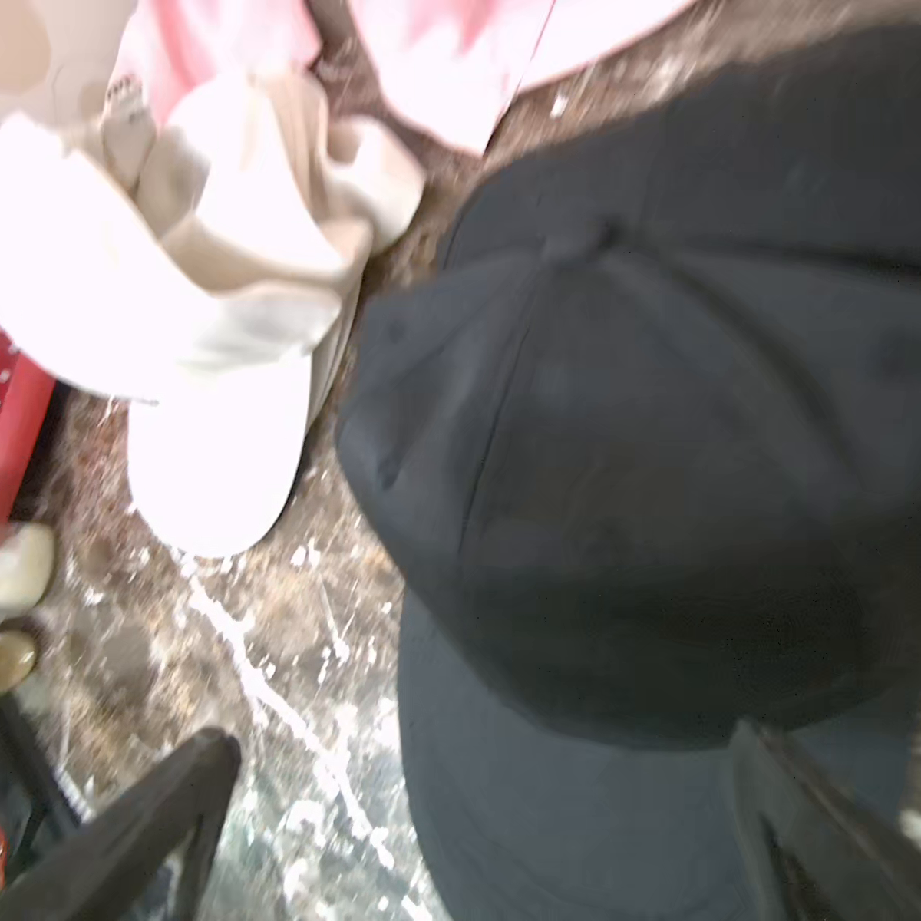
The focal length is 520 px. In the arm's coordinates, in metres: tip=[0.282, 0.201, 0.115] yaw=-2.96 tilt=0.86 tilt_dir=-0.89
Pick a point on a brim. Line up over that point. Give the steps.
Brim: pixel (566, 830)
Spot straight below the gripper: (633, 683)
Gap right in the image ≈ -0.021 m
Gap up in the image ≈ -0.042 m
Image right, in the arm's axes = (cos(yaw), sin(yaw)) = (cos(-2.96), sin(-2.96)) = (-0.984, -0.181)
Image up, in the arm's axes = (-sin(yaw), cos(yaw)) = (0.181, -0.984)
Move = gap right · image right + gap up · image up = -0.021 · (-0.984, -0.181) + (-0.042) · (0.181, -0.984) = (0.013, 0.045) m
New position = tip + move = (0.282, 0.201) + (0.013, 0.045) = (0.295, 0.246) m
Distance to move = √(0.013² + 0.045²) = 0.047 m
Lined up before the move (within 0.02 m)? 0.047 ≥ 0.02, so no
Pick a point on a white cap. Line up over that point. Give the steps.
White cap: pixel (106, 219)
Spot straight below the gripper: (633, 683)
Gap right in the image ≈ -0.165 m
Gap up in the image ≈ 0.160 m
Image right, in the arm's axes = (cos(yaw), sin(yaw)) = (cos(-2.96), sin(-2.96)) = (-0.984, -0.181)
Image up, in the arm's axes = (-sin(yaw), cos(yaw)) = (0.181, -0.984)
Move = gap right · image right + gap up · image up = -0.165 · (-0.984, -0.181) + 0.160 · (0.181, -0.984) = (0.191, -0.128) m
New position = tip + move = (0.282, 0.201) + (0.191, -0.128) = (0.473, 0.073) m
Distance to move = √(0.191² + (-0.128)²) = 0.230 m
Lined up before the move (within 0.02 m)? 0.230 ≥ 0.02, so no
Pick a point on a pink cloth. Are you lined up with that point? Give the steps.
Pink cloth: pixel (453, 52)
Spot straight below the gripper: (633, 683)
Gap right in the image ≈ -0.056 m
Gap up in the image ≈ 0.259 m
Image right, in the arm's axes = (cos(yaw), sin(yaw)) = (cos(-2.96), sin(-2.96)) = (-0.984, -0.181)
Image up, in the arm's axes = (-sin(yaw), cos(yaw)) = (0.181, -0.984)
Move = gap right · image right + gap up · image up = -0.056 · (-0.984, -0.181) + 0.259 · (0.181, -0.984) = (0.102, -0.245) m
New position = tip + move = (0.282, 0.201) + (0.102, -0.245) = (0.384, -0.044) m
Distance to move = √(0.102² + (-0.245)²) = 0.265 m
Lined up (within 0.02 m)? 0.265 ≥ 0.02, so no
